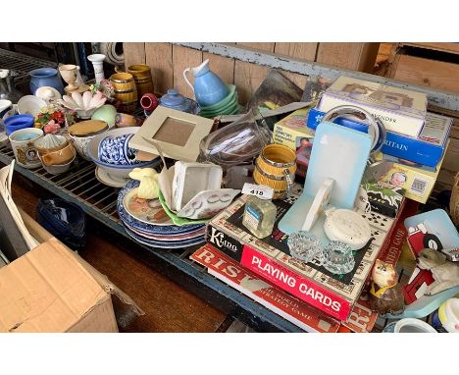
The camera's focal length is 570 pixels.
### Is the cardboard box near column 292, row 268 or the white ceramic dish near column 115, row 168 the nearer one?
cardboard box

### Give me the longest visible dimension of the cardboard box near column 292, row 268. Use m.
0.36

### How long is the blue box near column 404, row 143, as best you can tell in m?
0.35

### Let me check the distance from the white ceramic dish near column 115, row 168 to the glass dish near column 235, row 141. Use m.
0.34

